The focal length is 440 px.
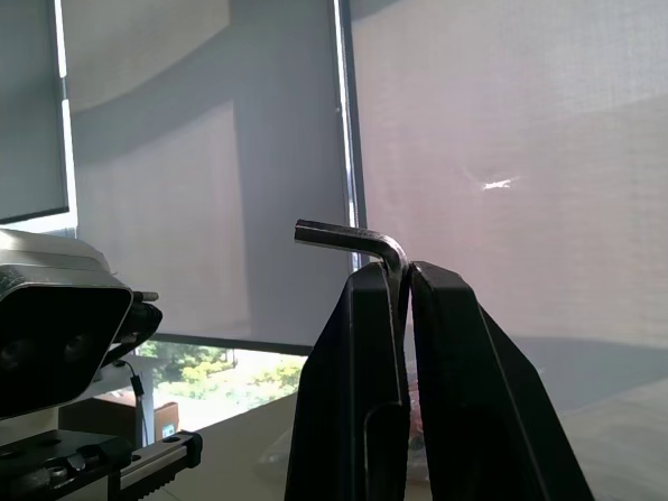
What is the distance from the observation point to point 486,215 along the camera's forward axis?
2.436 ft

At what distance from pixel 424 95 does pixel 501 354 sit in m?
0.78

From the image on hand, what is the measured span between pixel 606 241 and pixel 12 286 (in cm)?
72.5

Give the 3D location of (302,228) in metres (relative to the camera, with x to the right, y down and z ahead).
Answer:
(-0.007, -0.005, 0.103)

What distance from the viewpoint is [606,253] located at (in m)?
0.65

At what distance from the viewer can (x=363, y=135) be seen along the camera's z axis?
852mm

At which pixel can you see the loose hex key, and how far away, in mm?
[352,238], 100 mm

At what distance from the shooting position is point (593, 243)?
0.66 meters

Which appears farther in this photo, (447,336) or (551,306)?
(551,306)

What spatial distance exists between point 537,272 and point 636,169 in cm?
20.2

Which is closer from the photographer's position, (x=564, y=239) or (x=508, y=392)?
(x=508, y=392)

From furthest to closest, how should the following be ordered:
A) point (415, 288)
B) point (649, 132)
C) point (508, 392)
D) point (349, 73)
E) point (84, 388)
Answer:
point (349, 73) → point (649, 132) → point (84, 388) → point (415, 288) → point (508, 392)

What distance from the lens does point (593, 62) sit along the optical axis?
0.64 m

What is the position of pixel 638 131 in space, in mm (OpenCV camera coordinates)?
(428, -167, 615)

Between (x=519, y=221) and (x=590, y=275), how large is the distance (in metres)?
0.13

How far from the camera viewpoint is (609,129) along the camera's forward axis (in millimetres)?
634

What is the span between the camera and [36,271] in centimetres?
11.8

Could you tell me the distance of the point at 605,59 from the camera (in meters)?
0.63
